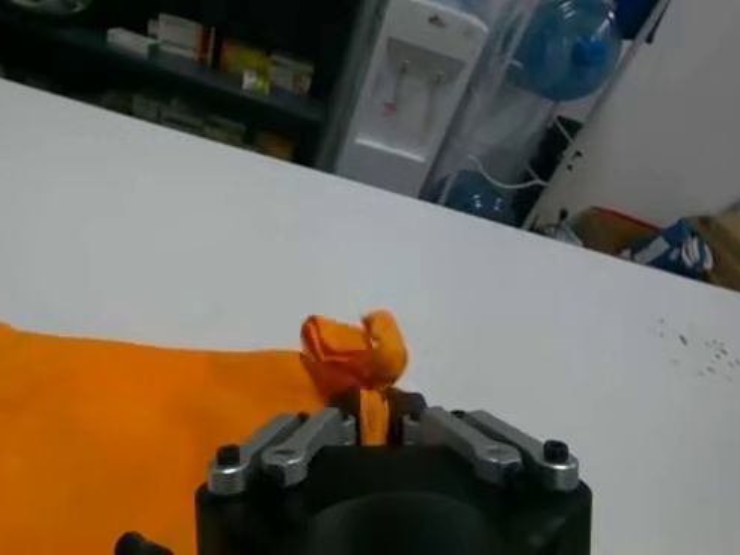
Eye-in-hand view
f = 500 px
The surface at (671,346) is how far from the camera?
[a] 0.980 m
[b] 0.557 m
b
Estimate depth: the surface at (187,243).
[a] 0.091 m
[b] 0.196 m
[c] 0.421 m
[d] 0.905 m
c
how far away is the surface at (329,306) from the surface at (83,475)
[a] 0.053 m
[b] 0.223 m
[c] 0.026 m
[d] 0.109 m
b
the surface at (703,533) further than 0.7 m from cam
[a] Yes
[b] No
b
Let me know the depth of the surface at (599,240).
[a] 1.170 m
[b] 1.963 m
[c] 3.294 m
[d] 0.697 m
b
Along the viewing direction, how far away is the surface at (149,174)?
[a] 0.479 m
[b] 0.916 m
a
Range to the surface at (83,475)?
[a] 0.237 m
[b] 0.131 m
a
